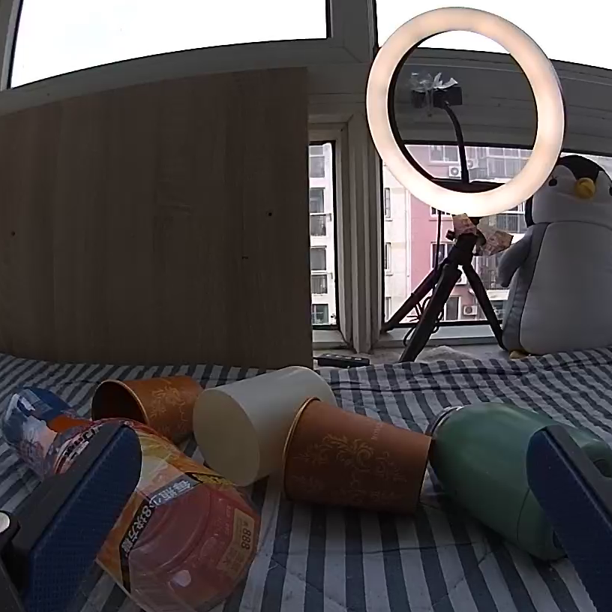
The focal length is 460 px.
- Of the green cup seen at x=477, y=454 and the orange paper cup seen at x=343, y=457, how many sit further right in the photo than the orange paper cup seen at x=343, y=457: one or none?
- One
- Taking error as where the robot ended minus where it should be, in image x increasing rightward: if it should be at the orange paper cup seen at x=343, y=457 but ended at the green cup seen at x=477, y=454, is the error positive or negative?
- Positive
